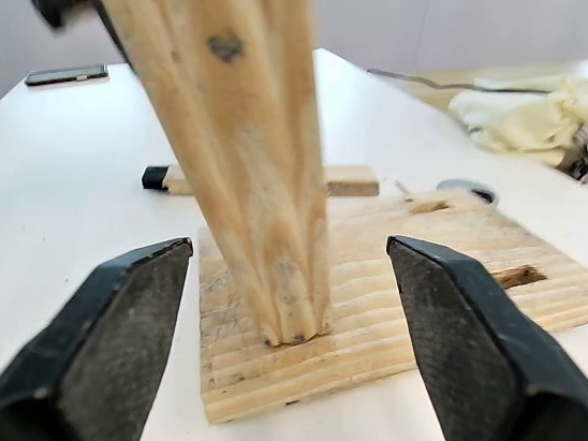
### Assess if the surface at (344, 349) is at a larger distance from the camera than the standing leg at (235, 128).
Yes

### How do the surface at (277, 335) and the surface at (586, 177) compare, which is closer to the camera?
The surface at (277, 335)

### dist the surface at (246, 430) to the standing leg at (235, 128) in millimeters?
136mm

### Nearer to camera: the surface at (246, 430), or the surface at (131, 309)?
The surface at (131, 309)

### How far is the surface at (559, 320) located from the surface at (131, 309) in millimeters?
213mm

